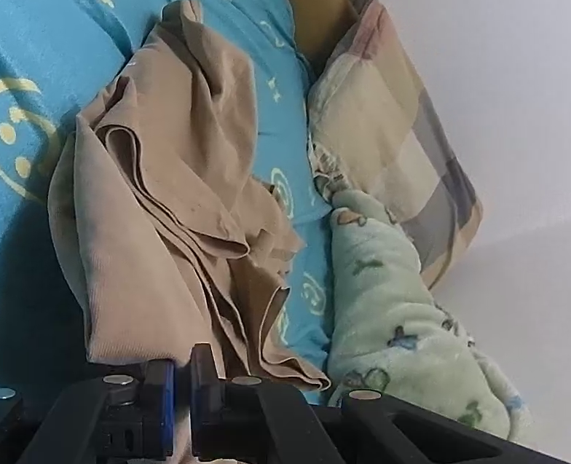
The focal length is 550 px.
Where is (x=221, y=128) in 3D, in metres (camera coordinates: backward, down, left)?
(-0.377, -0.073, 0.045)

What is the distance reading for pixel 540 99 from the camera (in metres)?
1.301

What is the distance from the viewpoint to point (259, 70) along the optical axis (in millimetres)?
743

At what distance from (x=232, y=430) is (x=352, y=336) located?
65.8cm

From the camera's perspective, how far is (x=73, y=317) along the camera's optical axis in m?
0.253

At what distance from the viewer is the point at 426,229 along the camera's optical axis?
1261 millimetres

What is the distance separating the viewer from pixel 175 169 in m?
0.312

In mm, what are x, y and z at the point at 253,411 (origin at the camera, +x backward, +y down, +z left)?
(-103, 35, 6)

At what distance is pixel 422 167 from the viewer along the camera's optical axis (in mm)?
1189

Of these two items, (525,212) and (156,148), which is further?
(525,212)

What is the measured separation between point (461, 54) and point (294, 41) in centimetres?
45.7

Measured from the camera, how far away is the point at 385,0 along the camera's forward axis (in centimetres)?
120.4

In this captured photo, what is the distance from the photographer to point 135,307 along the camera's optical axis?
19.0cm

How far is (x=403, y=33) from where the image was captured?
1245 millimetres

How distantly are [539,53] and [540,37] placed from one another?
0.042 m

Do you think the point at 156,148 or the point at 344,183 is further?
the point at 344,183

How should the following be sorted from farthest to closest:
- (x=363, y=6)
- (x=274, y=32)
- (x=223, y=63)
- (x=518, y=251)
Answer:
(x=518, y=251), (x=363, y=6), (x=274, y=32), (x=223, y=63)

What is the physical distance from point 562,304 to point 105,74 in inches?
49.73

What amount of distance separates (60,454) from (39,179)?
0.213 meters

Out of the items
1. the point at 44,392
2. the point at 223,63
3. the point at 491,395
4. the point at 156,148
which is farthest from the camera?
the point at 491,395

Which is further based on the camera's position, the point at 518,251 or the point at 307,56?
the point at 518,251

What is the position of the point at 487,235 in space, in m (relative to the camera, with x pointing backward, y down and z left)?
(-1.536, 0.012, -0.604)

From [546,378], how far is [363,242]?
596 mm
